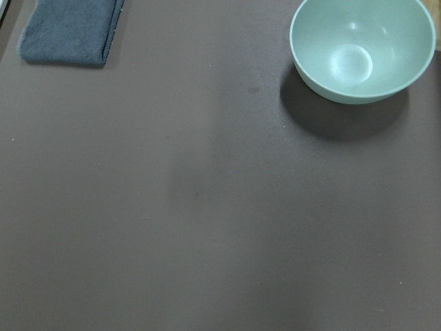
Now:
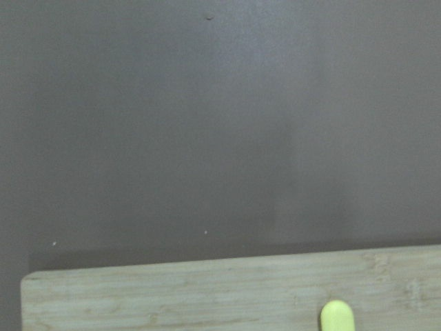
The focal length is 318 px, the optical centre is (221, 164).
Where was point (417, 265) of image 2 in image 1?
out of view
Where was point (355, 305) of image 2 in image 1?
out of view
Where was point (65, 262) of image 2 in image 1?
out of view
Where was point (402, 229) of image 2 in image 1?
out of view
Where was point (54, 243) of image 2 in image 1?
out of view
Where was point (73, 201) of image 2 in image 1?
out of view
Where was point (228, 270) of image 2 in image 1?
out of view
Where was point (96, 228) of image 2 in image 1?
out of view
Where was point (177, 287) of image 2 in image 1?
out of view
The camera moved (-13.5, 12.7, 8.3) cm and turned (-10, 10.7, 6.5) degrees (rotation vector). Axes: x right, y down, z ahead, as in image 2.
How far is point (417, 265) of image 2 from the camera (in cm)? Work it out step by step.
Same point in image 1: out of view, so can't triangulate
Estimated depth ≈ 22.3 cm
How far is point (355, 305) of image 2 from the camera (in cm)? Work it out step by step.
Same point in image 1: out of view, so can't triangulate
Estimated depth ≈ 22.2 cm
